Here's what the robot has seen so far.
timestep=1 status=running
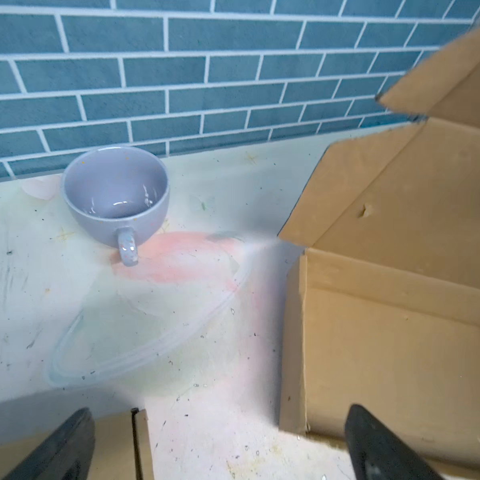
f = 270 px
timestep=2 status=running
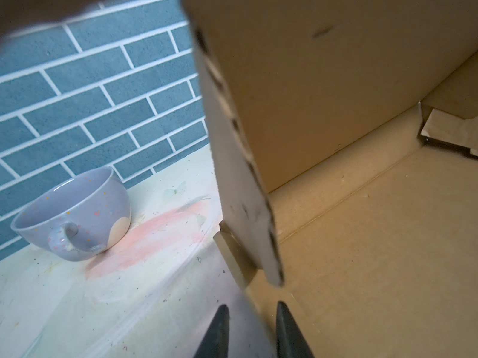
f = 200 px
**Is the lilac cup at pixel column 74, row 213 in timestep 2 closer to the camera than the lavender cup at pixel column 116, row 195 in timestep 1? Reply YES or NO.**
YES

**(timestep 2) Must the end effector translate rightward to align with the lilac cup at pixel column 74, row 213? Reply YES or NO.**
NO

